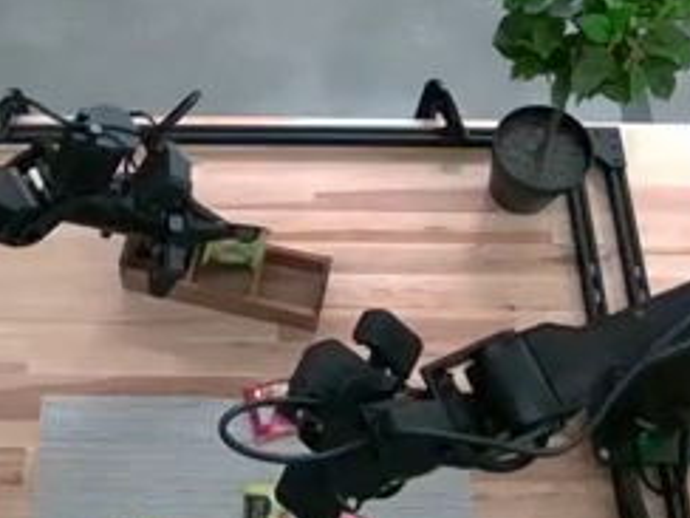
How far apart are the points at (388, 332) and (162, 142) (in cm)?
32.7
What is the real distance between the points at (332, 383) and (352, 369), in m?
0.022
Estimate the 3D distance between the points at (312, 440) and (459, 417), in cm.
15.4
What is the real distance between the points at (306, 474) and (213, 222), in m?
0.371
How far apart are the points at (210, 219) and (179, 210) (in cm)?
3.6
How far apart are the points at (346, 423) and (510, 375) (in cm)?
11.4
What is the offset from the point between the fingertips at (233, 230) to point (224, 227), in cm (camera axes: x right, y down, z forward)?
-1.0, -0.2, -1.5
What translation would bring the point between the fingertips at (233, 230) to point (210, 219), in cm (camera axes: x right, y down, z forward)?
-2.5, -1.2, -1.5
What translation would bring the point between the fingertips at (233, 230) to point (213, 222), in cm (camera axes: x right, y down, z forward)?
-2.2, -0.8, -2.1
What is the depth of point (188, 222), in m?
0.956
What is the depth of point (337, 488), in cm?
71.3
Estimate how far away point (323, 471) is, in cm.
70.3
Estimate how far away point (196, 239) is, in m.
0.996
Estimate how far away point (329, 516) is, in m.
0.706
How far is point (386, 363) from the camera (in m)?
0.761
